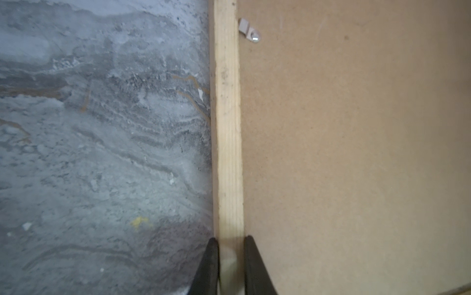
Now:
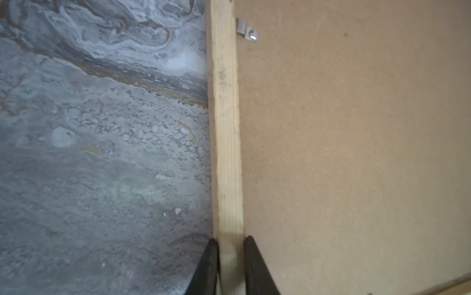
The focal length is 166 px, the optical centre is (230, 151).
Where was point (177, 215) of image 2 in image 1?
[29, 231]
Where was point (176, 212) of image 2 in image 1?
[27, 228]
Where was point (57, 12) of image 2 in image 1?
out of view
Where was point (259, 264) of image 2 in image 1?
on the gripper
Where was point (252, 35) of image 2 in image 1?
moved
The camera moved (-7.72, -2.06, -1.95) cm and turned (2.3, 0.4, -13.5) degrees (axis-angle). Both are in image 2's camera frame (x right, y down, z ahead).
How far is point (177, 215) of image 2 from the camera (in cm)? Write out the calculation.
In image 1: (29, 231)
Lens distortion: small, but non-square pixels can throw off triangulation
Depth: about 10.1 cm
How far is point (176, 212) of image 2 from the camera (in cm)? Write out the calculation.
In image 1: (27, 228)
Lens distortion: small, but non-square pixels can throw off triangulation
Depth: about 10.1 cm
